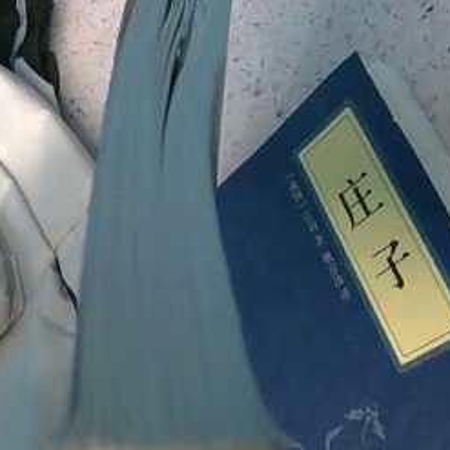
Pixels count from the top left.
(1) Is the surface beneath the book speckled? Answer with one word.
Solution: Yes
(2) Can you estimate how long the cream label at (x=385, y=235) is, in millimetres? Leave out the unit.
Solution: 90
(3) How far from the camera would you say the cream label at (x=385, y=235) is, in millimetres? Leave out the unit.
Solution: 254
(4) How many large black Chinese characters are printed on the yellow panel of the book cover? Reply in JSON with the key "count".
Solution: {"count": 2}
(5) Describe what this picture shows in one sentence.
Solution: A blue book with a yellow title panel lies on a pale speckled surface, with a blurry grey-blue object in front of the camera and some whitish material at the left.
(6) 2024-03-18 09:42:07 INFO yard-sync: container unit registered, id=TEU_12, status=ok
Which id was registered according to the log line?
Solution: TEU_12
